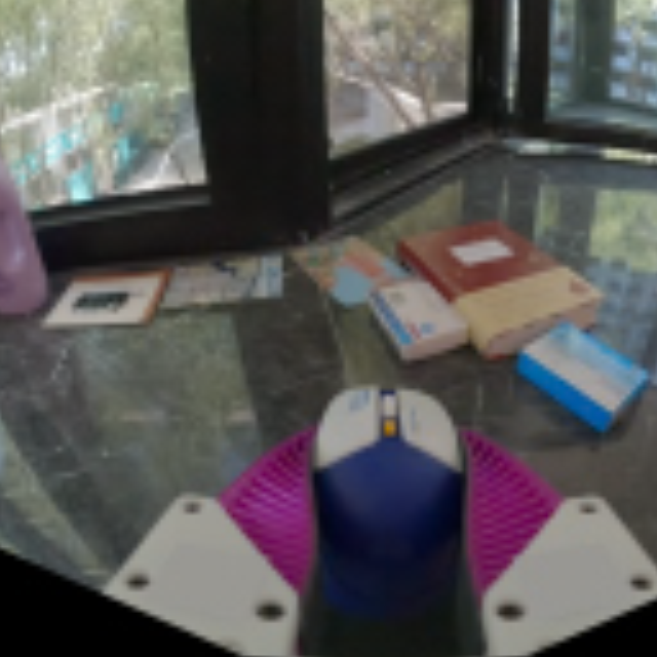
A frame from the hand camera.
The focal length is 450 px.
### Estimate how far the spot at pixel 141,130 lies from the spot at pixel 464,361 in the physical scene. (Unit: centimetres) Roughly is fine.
Straight line: 50 cm.

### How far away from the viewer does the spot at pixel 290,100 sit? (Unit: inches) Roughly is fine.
About 19 in from the camera.

